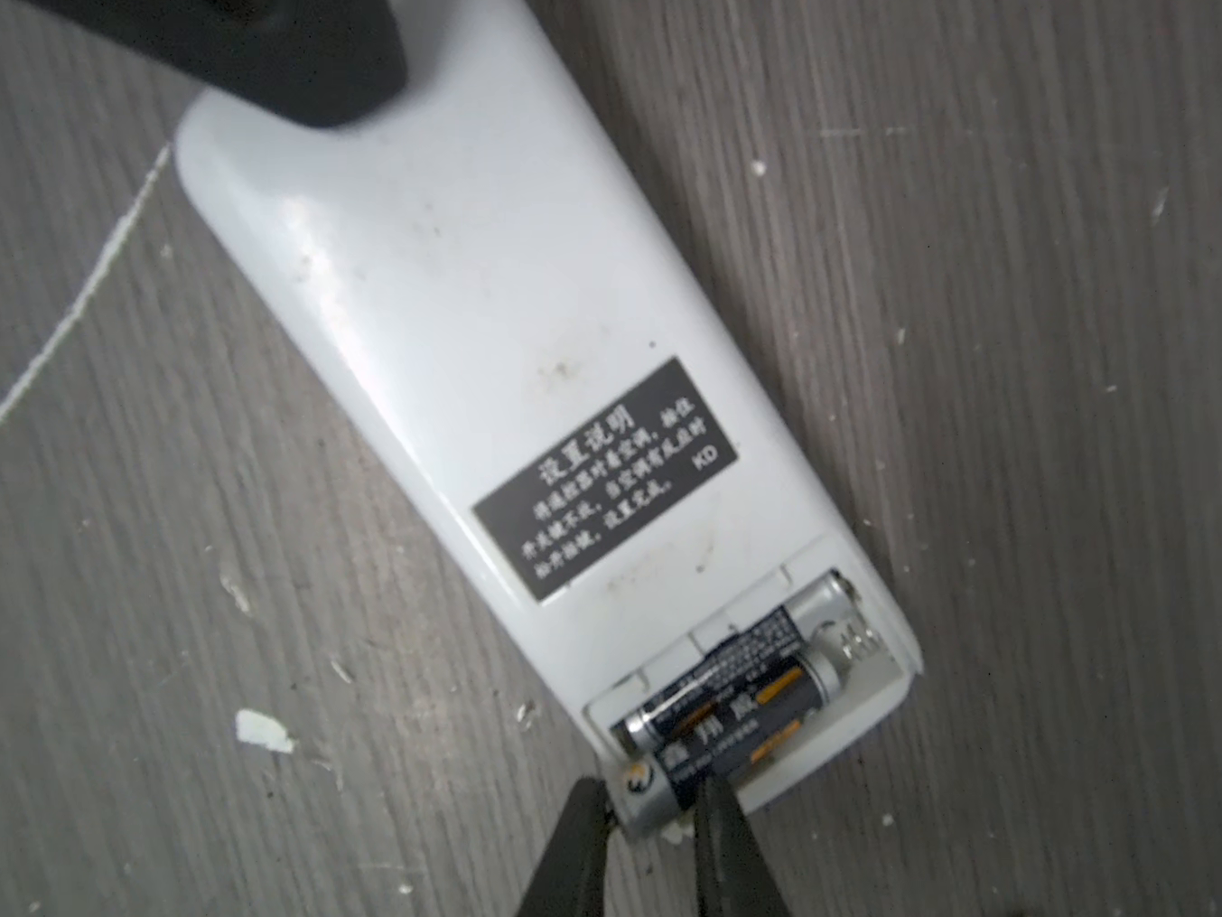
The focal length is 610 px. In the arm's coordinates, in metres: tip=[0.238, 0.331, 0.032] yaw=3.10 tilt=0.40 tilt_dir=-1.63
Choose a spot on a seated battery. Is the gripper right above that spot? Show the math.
Seated battery: at (738, 705)
Going straight down, the gripper lands at: (650, 803)
Error right in the picture ≈ 0.013 m
Error up in the picture ≈ 0.015 m
Picture right, in the arm's axes = (cos(yaw), sin(yaw)) = (cos(3.10), sin(3.10)) = (-0.999, 0.042)
Picture up, in the arm's axes = (-sin(yaw), cos(yaw)) = (-0.042, -0.999)
Move = error right * picture right + error up * picture up = 0.013 * (-0.999, 0.042) + 0.015 * (-0.042, -0.999) = (-0.014, -0.014) m
Target = tip + move = (0.238, 0.331) + (-0.014, -0.014) = (0.224, 0.317) m
Distance to move = sqrt((-0.014)^2 + (-0.014)^2) = 0.01980 m
Lined up (within 0.02 m)? 0.01980 < 0.02, so yes
